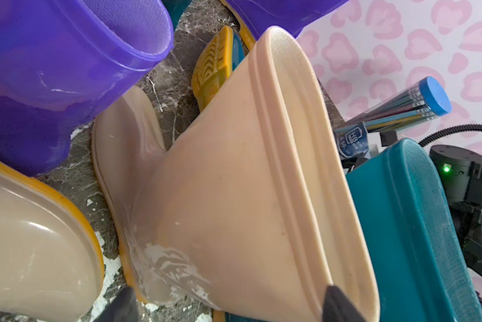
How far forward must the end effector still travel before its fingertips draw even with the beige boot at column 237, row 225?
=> ~8.6 cm.
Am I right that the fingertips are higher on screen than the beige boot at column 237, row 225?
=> No.
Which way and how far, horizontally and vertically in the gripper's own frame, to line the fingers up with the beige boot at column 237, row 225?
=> 0.5 cm right / 5.5 cm down.
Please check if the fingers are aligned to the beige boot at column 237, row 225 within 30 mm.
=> No.
